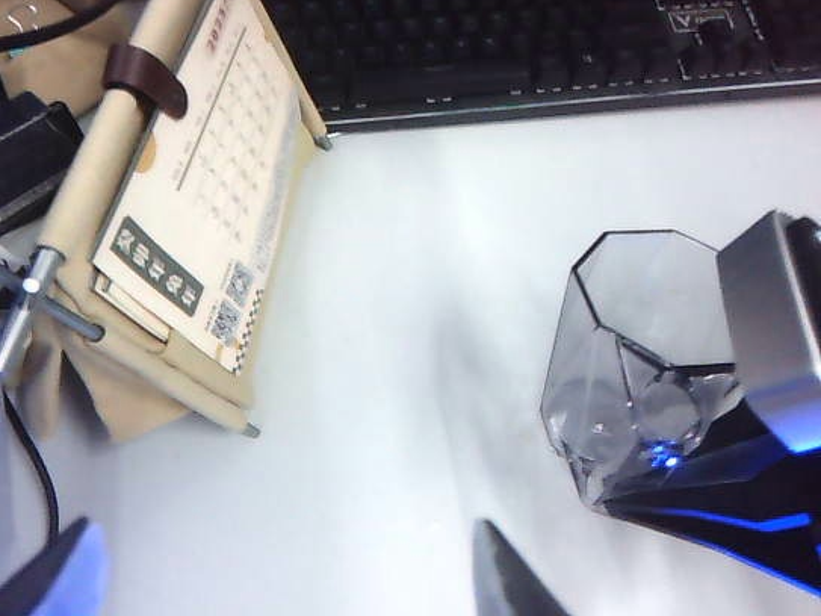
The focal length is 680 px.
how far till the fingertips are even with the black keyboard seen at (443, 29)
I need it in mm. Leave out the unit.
396
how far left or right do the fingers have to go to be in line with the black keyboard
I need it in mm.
right 66
